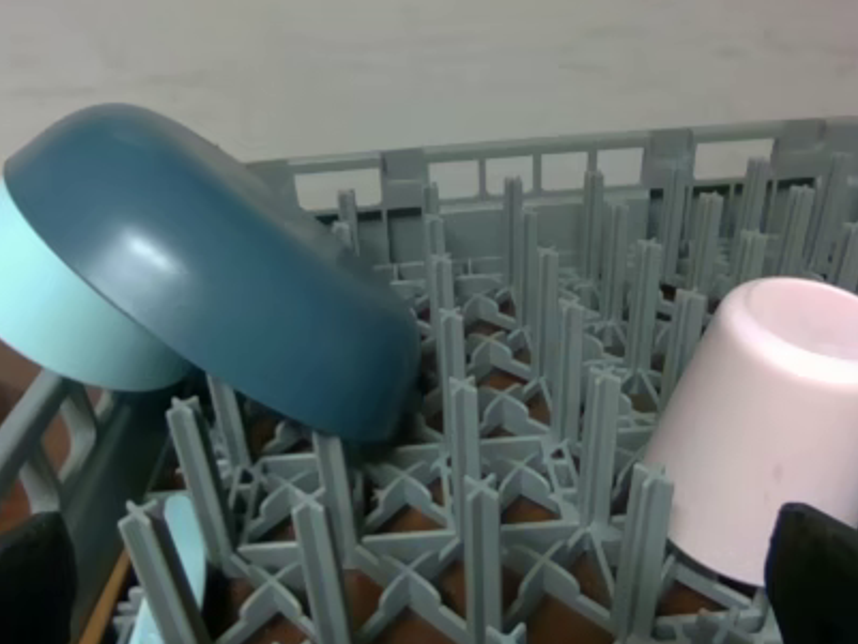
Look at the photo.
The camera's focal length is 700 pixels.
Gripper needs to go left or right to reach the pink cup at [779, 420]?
Right.
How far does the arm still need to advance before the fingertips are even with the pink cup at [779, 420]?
103 millimetres.
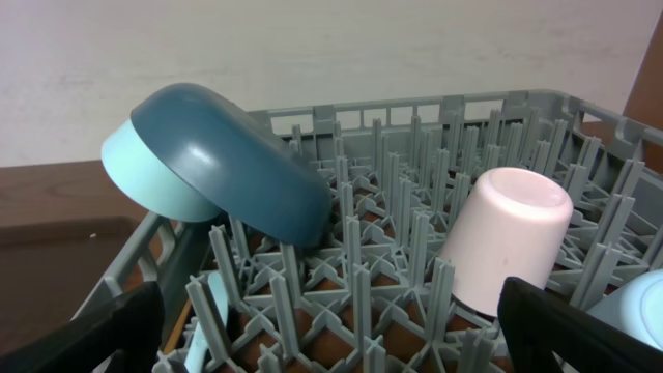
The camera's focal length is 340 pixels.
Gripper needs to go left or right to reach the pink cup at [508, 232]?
Right.
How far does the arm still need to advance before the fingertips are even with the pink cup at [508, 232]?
102 millimetres.
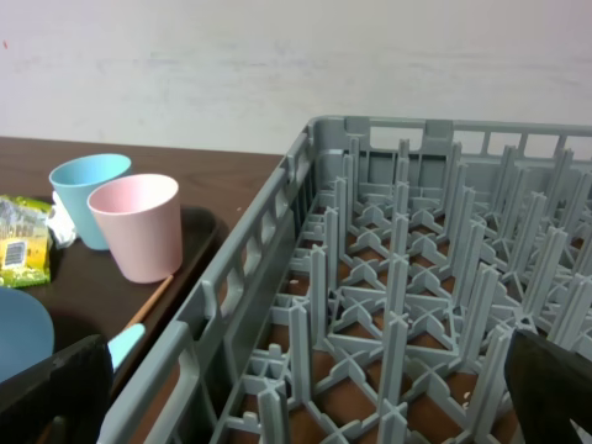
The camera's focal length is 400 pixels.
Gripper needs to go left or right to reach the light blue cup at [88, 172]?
Left.
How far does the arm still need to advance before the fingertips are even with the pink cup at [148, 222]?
231 millimetres.
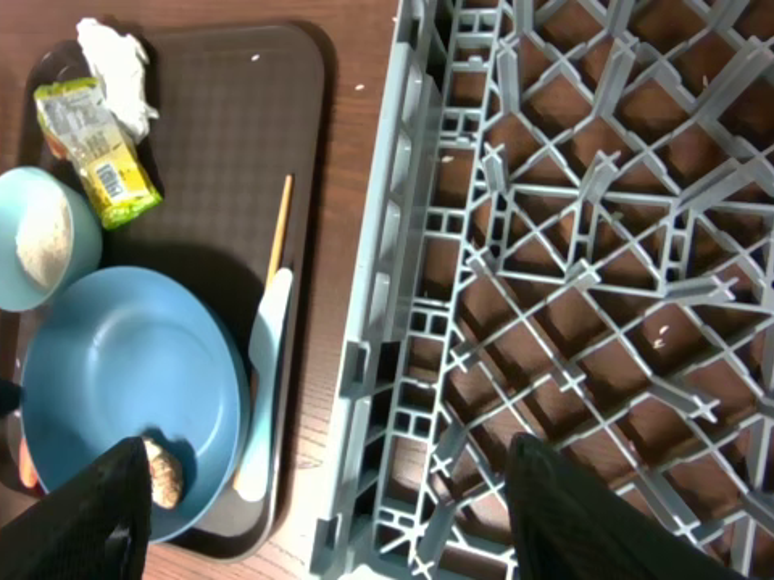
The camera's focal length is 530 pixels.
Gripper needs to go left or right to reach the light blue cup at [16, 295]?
Left.
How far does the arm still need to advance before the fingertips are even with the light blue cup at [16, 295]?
330 millimetres.
